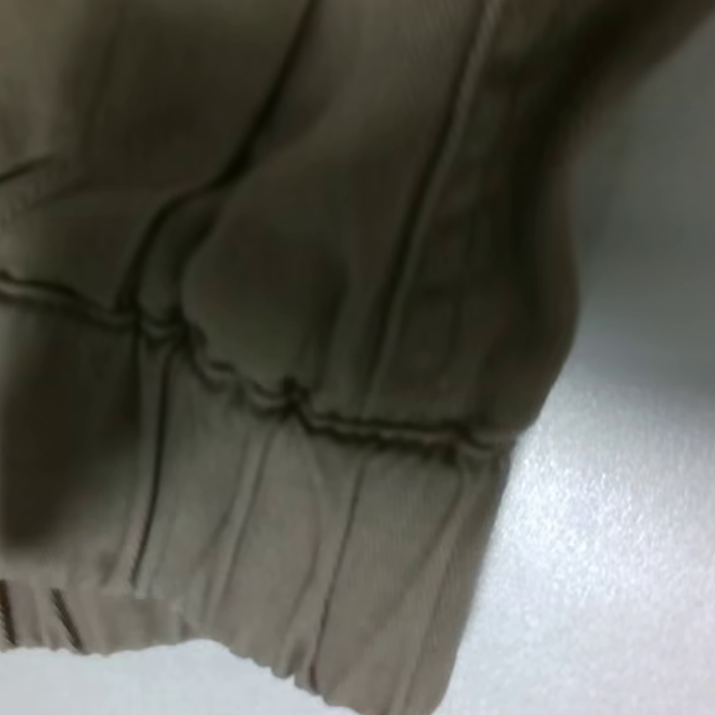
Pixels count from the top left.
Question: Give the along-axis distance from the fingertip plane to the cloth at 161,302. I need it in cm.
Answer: 1.3 centimeters

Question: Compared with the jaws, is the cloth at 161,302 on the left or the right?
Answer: left

